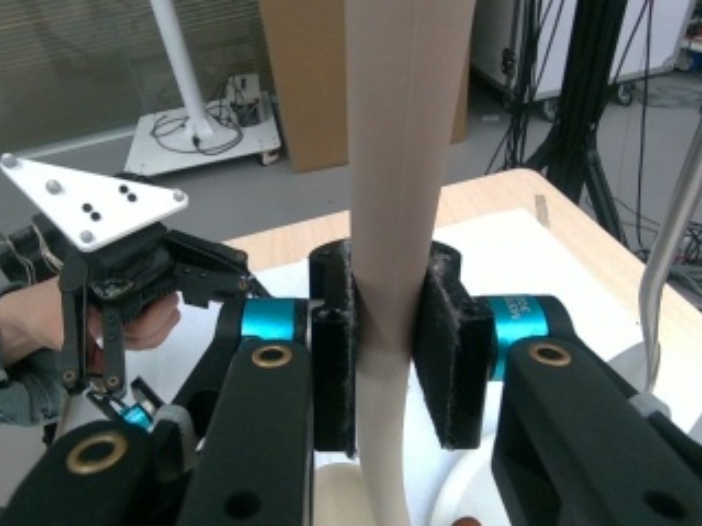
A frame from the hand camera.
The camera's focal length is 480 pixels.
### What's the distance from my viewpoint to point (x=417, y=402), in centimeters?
38.8

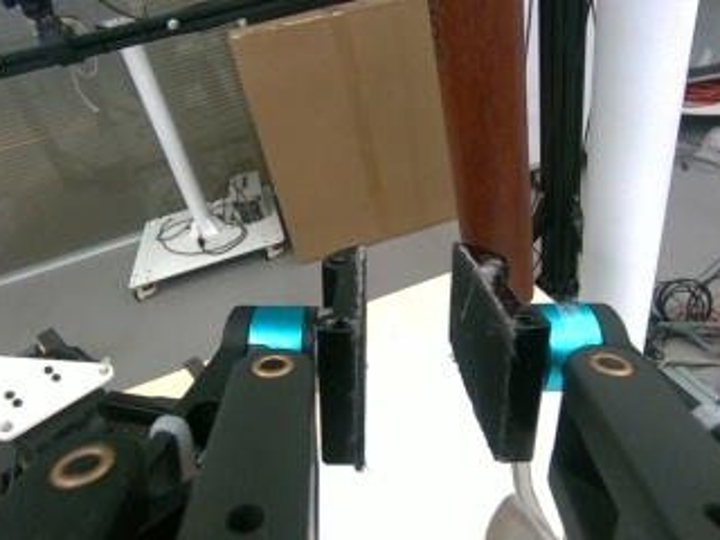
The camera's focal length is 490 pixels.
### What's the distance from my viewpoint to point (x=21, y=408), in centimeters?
26.5

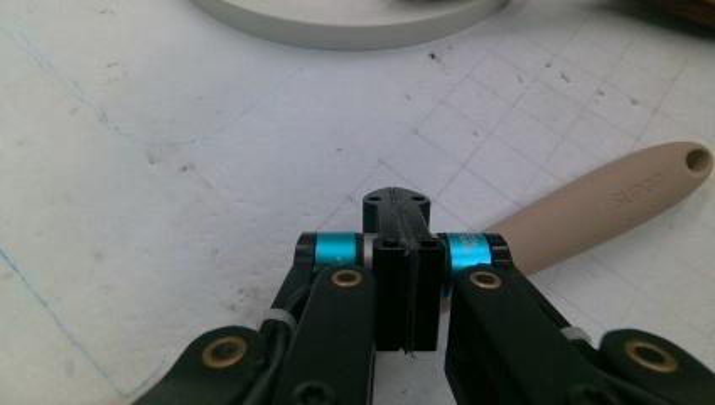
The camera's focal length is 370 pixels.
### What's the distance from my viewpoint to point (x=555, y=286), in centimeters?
12.2

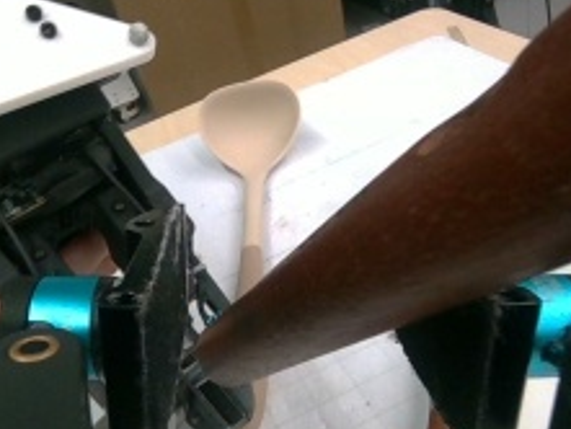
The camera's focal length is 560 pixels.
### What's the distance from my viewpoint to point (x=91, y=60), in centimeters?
15.6

